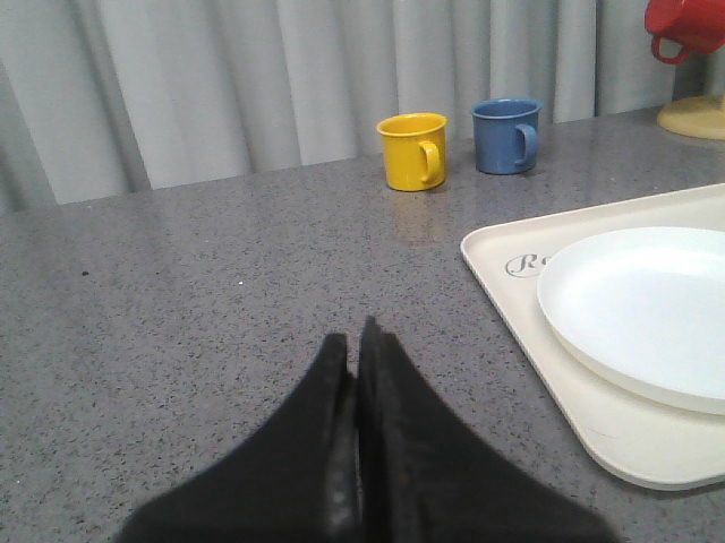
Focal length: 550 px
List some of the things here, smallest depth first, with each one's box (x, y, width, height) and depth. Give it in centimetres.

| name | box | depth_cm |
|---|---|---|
| beige tray | [461, 183, 264, 307] | 28.4 |
| white plate | [538, 227, 187, 187] | 37.4 |
| yellow mug | [376, 112, 71, 79] | 58.0 |
| blue mug | [471, 98, 72, 76] | 59.4 |

